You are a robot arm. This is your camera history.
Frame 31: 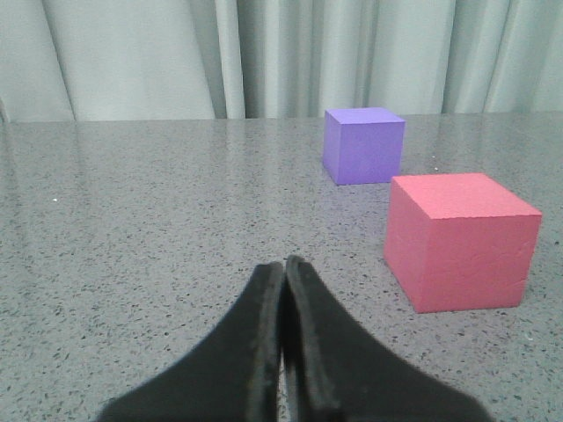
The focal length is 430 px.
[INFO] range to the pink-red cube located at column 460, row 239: 8.8 inches
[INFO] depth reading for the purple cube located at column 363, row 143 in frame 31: 15.5 inches
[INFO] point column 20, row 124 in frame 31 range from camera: 23.7 inches
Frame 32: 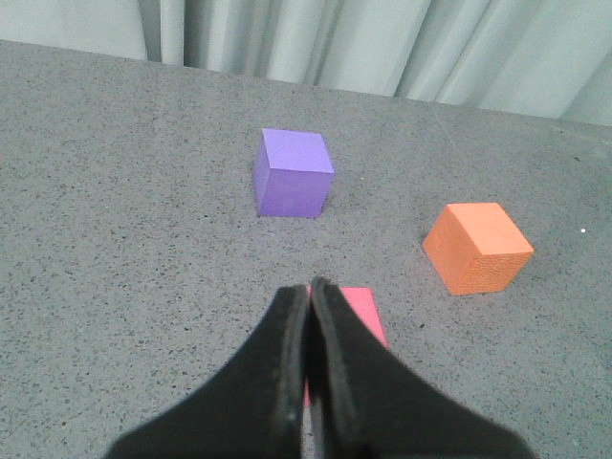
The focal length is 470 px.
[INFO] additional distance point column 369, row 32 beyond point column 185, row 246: 9.3 inches
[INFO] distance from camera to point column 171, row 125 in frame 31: 23.8 inches
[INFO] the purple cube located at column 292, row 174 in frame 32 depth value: 16.5 inches
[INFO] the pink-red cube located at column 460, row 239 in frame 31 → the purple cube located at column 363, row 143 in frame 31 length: 7.3 inches
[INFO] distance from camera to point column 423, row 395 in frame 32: 2.8 inches
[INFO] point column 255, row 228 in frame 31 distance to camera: 12.9 inches
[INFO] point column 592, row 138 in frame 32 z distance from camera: 29.8 inches
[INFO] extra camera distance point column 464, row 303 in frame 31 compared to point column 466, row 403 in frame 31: 7.1 inches
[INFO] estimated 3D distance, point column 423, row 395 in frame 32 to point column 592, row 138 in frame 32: 32.6 inches
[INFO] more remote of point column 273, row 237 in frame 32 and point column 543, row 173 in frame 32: Point column 543, row 173 in frame 32
